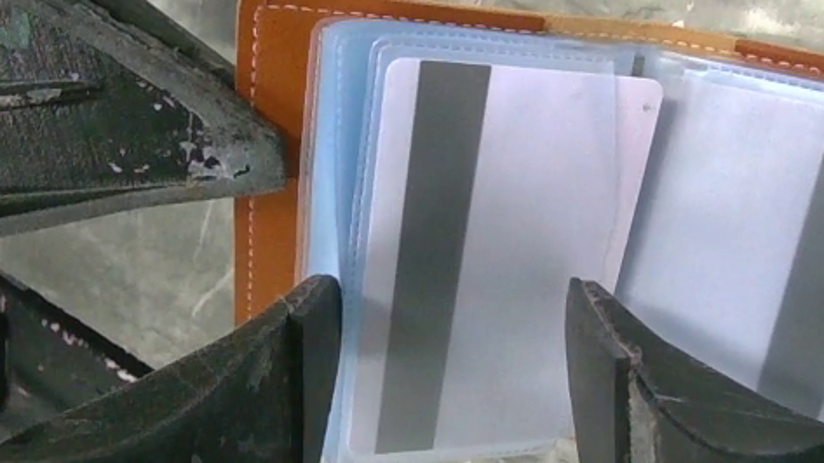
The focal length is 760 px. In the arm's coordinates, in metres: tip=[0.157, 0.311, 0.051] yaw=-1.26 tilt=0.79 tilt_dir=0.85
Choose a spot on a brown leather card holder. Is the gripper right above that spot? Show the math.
Brown leather card holder: at (279, 58)
Spot straight below the gripper: (453, 299)
Error right in the image ≈ -0.029 m
Error up in the image ≈ 0.047 m
Image right, in the arm's axes = (cos(yaw), sin(yaw)) = (cos(-1.26), sin(-1.26)) = (0.306, -0.952)
Image up, in the arm's axes = (-sin(yaw), cos(yaw)) = (0.952, 0.306)
Move = error right · image right + error up · image up = -0.029 · (0.306, -0.952) + 0.047 · (0.952, 0.306) = (0.036, 0.042) m
Target = tip + move = (0.157, 0.311) + (0.036, 0.042) = (0.193, 0.353) m
Length of the move = √(0.036² + 0.042²) = 0.055 m
Lined up (within 0.02 m)? 0.055 ≥ 0.02, so no
